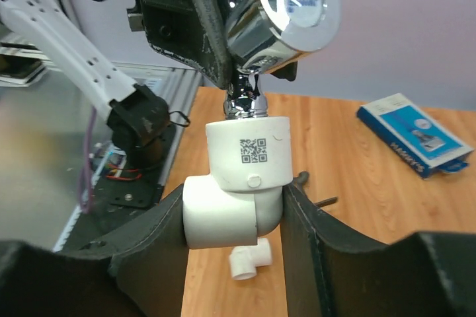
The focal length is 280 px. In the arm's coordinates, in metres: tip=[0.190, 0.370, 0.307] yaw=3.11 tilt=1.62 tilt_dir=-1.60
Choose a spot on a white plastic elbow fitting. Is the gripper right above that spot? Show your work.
White plastic elbow fitting: pixel (231, 197)
Where the gripper would land: (224, 191)
Offset right in the image ≈ 0.004 m
Offset up in the image ≈ -0.018 m
Image right, in the arm's axes = (cos(yaw), sin(yaw)) = (cos(3.11), sin(3.11)) = (-1.000, 0.032)
Image up, in the arm's axes = (-sin(yaw), cos(yaw)) = (-0.032, -1.000)
Move = offset right × image right + offset up × image up = 0.004 × (-1.000, 0.032) + (-0.018) × (-0.032, -1.000) = (-0.003, 0.018) m
New position = tip + move = (0.190, 0.370) + (-0.003, 0.018) = (0.187, 0.388) m
Distance to move = √((-0.003)² + 0.018²) = 0.018 m
Lined up (within 0.02 m)? 0.018 < 0.02, so yes
